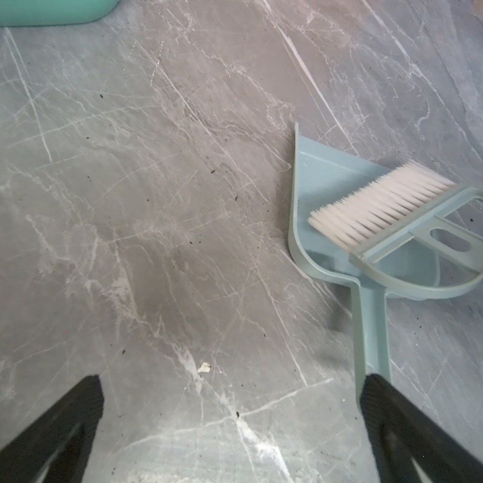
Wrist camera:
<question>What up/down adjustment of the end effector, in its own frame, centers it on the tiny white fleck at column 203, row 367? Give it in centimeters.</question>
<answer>5.8 down</answer>
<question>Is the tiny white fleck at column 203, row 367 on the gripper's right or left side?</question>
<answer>left</answer>
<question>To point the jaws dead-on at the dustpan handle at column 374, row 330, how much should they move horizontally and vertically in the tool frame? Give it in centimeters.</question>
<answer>9.3 right / 4.2 down</answer>
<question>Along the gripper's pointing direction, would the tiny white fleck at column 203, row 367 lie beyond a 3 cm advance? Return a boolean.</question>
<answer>True</answer>
